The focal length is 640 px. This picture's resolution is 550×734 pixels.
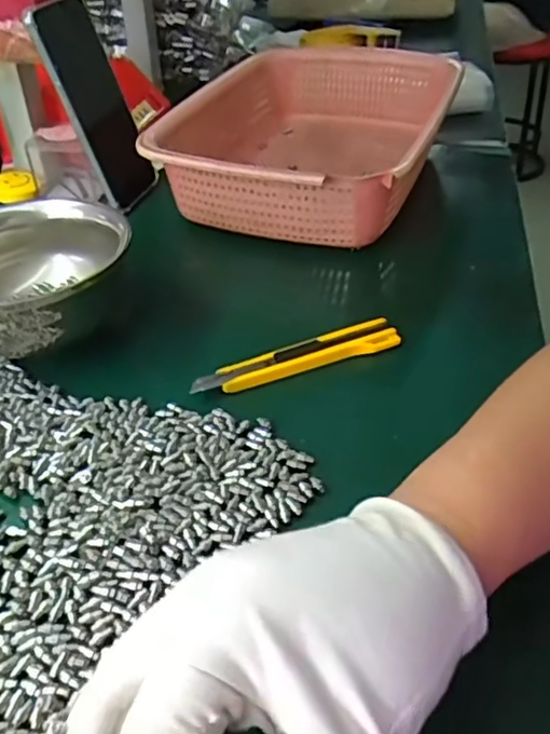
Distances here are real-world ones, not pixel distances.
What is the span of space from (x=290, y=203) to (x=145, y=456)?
22.1 cm

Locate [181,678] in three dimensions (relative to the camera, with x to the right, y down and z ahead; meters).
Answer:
(-0.022, 0.075, 0.159)

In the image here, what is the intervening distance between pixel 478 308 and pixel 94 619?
315mm

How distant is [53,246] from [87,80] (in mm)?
200

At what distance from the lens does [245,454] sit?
0.331m

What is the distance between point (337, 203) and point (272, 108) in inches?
10.42

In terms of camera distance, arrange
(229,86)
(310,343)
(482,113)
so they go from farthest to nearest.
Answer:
(482,113) > (229,86) > (310,343)

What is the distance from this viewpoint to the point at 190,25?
2.576 feet

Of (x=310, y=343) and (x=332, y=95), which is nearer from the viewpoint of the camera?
(x=310, y=343)

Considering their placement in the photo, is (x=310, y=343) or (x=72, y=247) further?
(x=72, y=247)

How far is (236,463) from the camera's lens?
1.074 feet

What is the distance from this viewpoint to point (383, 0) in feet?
3.694

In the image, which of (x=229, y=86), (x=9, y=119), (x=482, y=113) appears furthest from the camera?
(x=482, y=113)

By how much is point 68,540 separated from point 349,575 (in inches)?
6.36

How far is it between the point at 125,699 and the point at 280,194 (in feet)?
1.171

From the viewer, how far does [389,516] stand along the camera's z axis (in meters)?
0.209

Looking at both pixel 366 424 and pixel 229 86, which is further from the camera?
pixel 229 86

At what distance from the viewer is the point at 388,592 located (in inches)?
7.11

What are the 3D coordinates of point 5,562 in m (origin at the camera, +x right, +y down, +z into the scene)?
(-0.119, 0.086, 0.288)

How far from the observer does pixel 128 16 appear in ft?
2.538

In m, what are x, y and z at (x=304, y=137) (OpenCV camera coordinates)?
(0.033, -0.252, 0.698)

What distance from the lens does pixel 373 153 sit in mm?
683

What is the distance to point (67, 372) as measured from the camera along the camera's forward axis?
0.391 metres
